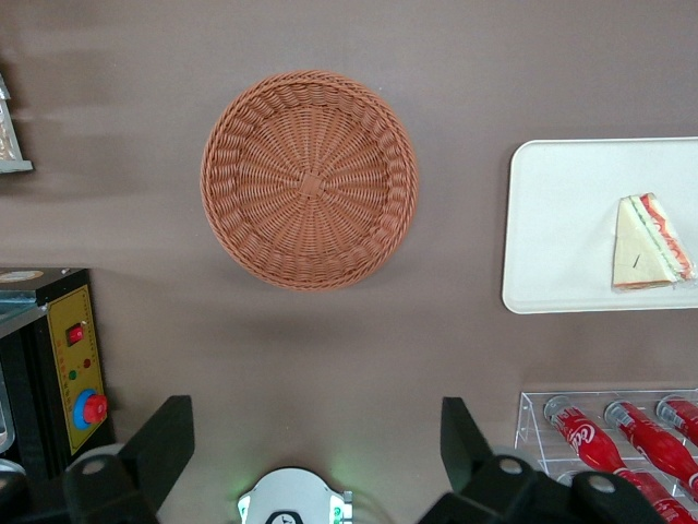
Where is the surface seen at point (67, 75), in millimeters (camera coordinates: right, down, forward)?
(-391, -263, 578)

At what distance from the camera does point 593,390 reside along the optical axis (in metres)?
0.718

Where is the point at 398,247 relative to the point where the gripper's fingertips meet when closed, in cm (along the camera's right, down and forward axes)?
(7.7, -8.1, 42.5)

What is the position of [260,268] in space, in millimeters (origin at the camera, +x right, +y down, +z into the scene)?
(-131, 0, 603)

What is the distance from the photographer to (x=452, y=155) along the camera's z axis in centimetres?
61.6

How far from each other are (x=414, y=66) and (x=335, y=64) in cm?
11.0

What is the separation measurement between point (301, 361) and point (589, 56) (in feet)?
2.033

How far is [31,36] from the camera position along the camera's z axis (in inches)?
22.24

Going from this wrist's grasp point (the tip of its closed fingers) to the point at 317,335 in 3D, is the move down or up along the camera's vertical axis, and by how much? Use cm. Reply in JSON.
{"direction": "down", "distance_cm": 5.7}

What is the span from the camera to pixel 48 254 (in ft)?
2.092

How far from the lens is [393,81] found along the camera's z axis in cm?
58.9

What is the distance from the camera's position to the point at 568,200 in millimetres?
634

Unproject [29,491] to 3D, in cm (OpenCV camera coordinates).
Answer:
(-7.8, 5.4, 10.2)

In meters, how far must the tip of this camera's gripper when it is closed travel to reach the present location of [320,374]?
0.551

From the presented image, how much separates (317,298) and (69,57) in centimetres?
48.0

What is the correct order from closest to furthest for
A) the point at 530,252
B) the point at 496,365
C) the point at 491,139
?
the point at 491,139
the point at 530,252
the point at 496,365

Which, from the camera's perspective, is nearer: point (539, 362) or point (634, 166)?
point (634, 166)

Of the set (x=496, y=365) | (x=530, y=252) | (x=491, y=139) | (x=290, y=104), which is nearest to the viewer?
(x=290, y=104)

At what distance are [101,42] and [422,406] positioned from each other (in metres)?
0.725

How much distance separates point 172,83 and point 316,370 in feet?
1.571

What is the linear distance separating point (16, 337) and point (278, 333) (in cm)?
33.8

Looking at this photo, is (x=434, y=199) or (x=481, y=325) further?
(x=481, y=325)

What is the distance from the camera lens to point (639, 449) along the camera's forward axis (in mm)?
652

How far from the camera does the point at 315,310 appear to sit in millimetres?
670

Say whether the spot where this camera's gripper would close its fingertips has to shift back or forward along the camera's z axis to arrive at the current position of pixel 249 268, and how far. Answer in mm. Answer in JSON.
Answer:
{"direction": "forward", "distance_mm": 432}

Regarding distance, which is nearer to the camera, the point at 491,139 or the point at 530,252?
the point at 491,139

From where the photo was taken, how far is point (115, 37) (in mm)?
568
